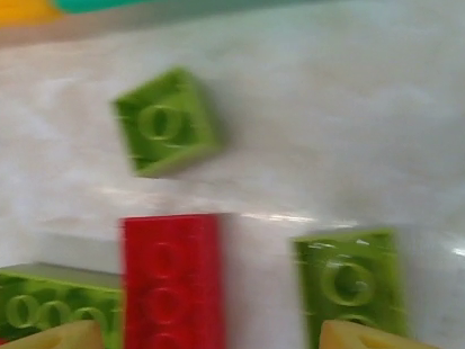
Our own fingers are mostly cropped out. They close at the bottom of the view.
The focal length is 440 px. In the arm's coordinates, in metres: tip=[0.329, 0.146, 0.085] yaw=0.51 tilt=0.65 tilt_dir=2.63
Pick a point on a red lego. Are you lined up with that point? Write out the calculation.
Red lego: pixel (172, 300)
Where the gripper would land if lowered straight down: (287, 289)
Gap right in the image ~ -0.035 m
Gap up in the image ~ -0.002 m
Image right, in the arm's axes = (cos(yaw), sin(yaw)) = (cos(0.51), sin(0.51)) = (0.873, 0.488)
Image up, in the arm's axes = (-sin(yaw), cos(yaw)) = (-0.488, 0.873)
Move = gap right * image right + gap up * image up = -0.035 * (0.873, 0.488) + (-0.002) * (-0.488, 0.873) = (-0.030, -0.019) m
New position = tip + move = (0.329, 0.146) + (-0.030, -0.019) = (0.299, 0.127) m
Distance to move = sqrt((-0.030)**2 + (-0.019)**2) = 0.036 m
Lined up (within 0.02 m)? 0.036 >= 0.02, so no
